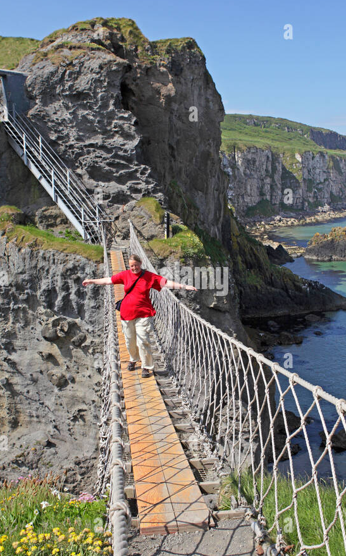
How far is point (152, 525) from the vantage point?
408 centimetres

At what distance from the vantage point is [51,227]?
702 inches

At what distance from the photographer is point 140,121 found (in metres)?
22.1

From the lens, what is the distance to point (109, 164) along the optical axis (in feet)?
63.5

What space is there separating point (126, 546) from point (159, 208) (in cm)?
1576

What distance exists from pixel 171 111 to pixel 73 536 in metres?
21.4

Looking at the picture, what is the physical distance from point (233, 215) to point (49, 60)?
29556 millimetres

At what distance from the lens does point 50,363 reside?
16039mm

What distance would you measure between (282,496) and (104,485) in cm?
188

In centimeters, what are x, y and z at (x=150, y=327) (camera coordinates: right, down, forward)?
(-33, 72, 761)

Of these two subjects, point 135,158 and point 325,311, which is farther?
point 325,311

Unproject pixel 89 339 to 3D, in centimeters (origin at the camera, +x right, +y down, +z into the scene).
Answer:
(-241, 181, 1528)

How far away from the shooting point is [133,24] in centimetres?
2367

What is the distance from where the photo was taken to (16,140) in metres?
18.2

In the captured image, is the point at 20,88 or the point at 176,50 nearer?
the point at 20,88

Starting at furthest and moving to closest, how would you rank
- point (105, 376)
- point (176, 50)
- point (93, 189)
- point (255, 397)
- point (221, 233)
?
point (221, 233) > point (176, 50) > point (93, 189) > point (105, 376) > point (255, 397)

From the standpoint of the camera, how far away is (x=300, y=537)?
3482mm

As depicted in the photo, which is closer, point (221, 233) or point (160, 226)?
point (160, 226)

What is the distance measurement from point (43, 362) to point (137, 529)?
12556 millimetres

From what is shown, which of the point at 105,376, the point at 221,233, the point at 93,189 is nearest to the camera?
the point at 105,376

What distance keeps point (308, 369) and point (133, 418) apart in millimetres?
23788

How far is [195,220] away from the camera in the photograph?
83.0ft

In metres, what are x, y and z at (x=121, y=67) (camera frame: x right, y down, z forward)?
(-1.81, -7.47, 19.34)
